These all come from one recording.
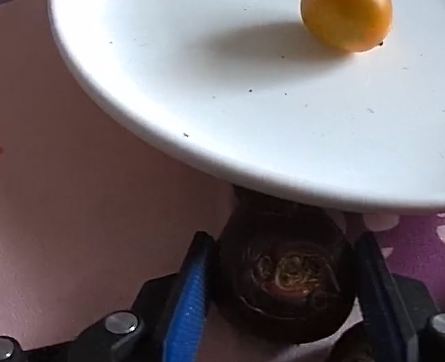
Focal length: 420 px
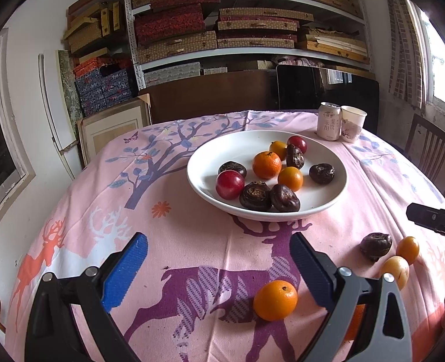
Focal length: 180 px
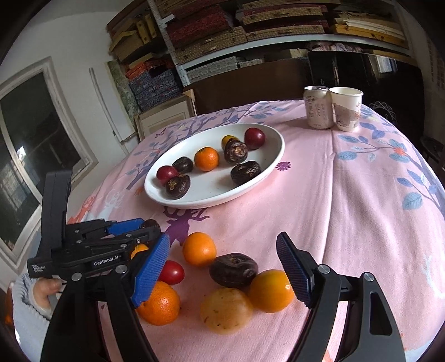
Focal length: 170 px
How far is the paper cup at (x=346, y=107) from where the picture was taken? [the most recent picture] Its depth is about 23.6 cm.
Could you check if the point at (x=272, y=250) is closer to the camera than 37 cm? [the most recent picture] Yes.
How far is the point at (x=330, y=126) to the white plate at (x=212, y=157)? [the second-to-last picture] Roughly 30.3 cm.
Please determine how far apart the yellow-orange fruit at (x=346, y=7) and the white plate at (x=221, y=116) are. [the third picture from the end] About 6.5 cm apart.
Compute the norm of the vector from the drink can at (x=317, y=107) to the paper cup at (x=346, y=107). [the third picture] Roughly 6.5 cm in a straight line.
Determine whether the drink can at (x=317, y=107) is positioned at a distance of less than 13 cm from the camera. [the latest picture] No.
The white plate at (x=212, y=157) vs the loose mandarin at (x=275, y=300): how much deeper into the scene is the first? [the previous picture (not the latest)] Roughly 21.7 cm.
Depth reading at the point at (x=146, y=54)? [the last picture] 110.3 cm or so.
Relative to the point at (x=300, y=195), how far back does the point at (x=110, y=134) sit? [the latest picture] Estimated 100.9 cm.
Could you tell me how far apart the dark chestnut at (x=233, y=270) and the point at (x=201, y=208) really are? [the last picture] Around 13.0 cm, point to point.
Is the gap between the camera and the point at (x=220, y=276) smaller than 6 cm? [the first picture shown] No.
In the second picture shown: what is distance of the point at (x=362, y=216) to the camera About 19.4 cm.
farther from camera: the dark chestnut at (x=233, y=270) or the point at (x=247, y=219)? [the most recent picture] The point at (x=247, y=219), it's more distant.
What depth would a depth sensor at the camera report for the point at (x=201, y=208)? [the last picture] Close to 24.5 cm.
